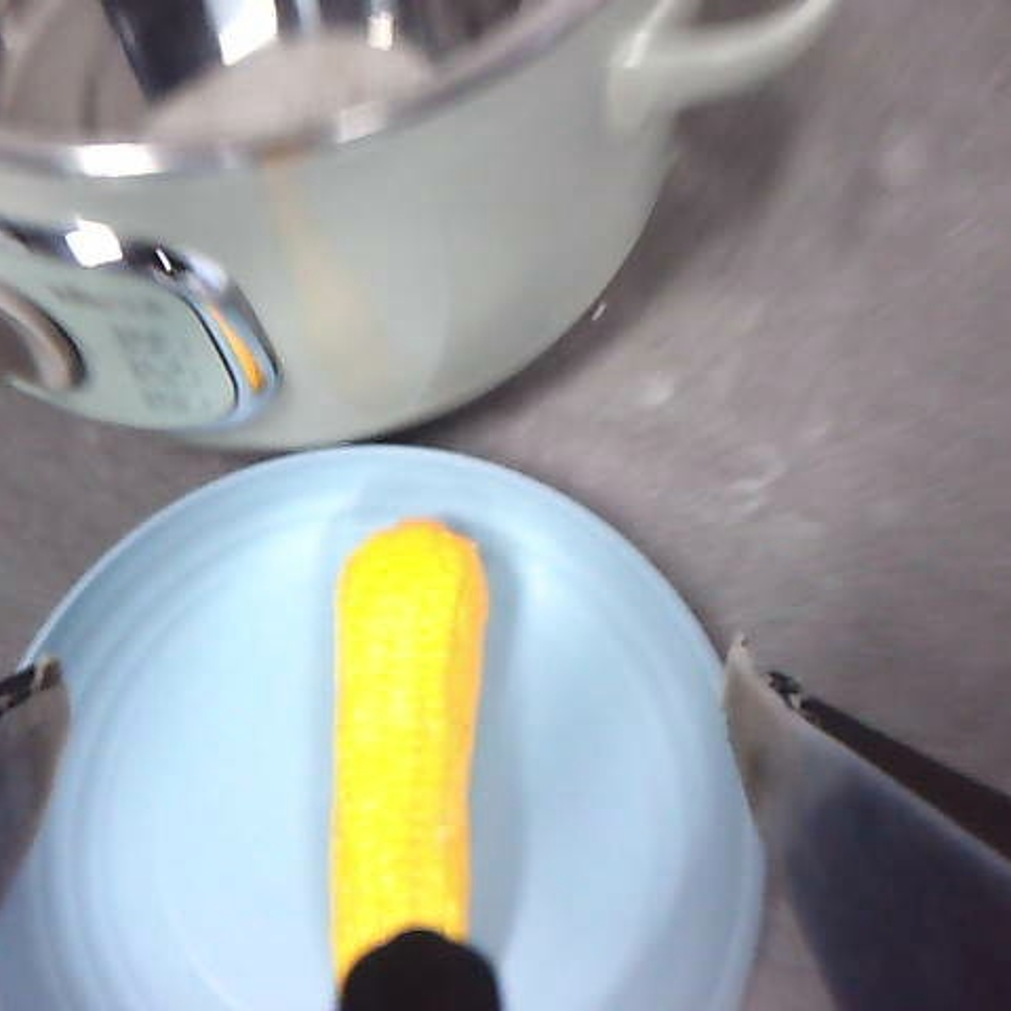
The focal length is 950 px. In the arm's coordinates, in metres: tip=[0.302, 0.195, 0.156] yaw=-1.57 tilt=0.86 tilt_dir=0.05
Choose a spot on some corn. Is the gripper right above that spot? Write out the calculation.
Corn: at (413, 584)
Going straight down, the gripper lands at: (423, 816)
Offset right in the image: about -0.003 m
Offset up in the image: about 0.057 m
Image right, in the arm's axes = (cos(yaw), sin(yaw)) = (cos(-1.57), sin(-1.57)) = (0.001, -1.000)
Image up, in the arm's axes = (-sin(yaw), cos(yaw)) = (1.000, 0.001)
Move = offset right * image right + offset up * image up = -0.003 * (0.001, -1.000) + 0.057 * (1.000, 0.001) = (0.057, 0.003) m
New position = tip + move = (0.302, 0.195) + (0.057, 0.003) = (0.359, 0.198) m
Distance to move = sqrt(0.057^2 + 0.003^2) = 0.057 m
Lined up (within 0.02 m)? 0.057 >= 0.02, so no
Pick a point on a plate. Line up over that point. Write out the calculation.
Plate: at (169, 889)
Going straight down, the gripper lands at: (423, 816)
Offset right in the image: about -0.069 m
Offset up in the image: about -0.013 m
Image right, in the arm's axes = (cos(yaw), sin(yaw)) = (cos(-1.57), sin(-1.57)) = (0.001, -1.000)
Image up, in the arm's axes = (-sin(yaw), cos(yaw)) = (1.000, 0.001)
Move = offset right * image right + offset up * image up = -0.069 * (0.001, -1.000) + (-0.013) * (1.000, 0.001) = (-0.013, 0.069) m
New position = tip + move = (0.302, 0.195) + (-0.013, 0.069) = (0.289, 0.264) m
Distance to move = sqrt((-0.013)^2 + 0.069^2) = 0.070 m
Lined up before the move (within 0.02 m)? 0.070 >= 0.02, so no
